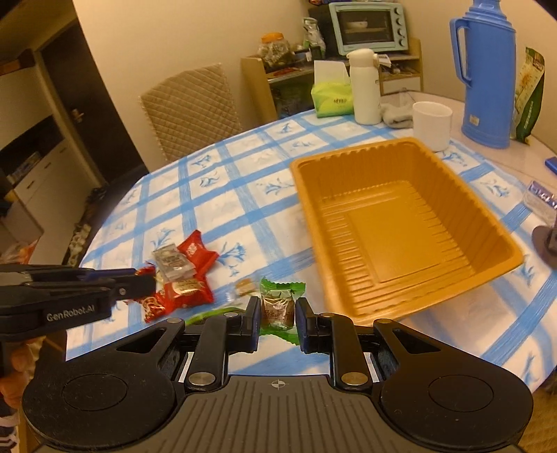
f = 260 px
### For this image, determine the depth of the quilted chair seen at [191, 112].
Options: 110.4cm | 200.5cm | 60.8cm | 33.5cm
110.4cm

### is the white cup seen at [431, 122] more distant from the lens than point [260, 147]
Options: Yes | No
No

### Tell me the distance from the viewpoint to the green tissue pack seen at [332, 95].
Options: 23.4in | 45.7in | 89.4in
23.4in

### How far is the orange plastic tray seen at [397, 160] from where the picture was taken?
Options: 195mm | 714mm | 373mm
373mm

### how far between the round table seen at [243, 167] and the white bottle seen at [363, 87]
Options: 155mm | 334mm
334mm

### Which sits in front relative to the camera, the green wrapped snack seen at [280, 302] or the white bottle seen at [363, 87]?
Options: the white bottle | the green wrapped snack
the green wrapped snack

